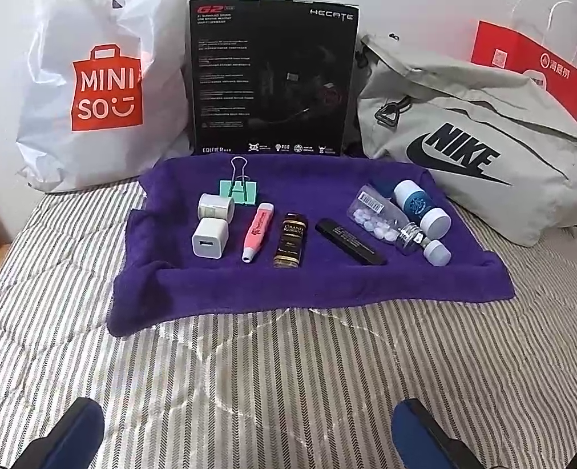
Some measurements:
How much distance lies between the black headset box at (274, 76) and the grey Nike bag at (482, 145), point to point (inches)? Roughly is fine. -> Just about 11 in.
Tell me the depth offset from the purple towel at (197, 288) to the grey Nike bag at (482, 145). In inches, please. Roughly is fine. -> Around 5 in deeper.
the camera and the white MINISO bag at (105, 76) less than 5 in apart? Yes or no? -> No
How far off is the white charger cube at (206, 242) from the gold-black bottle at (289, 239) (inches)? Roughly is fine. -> 3 in or so.
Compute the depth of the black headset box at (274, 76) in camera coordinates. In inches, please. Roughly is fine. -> That's 17 in.
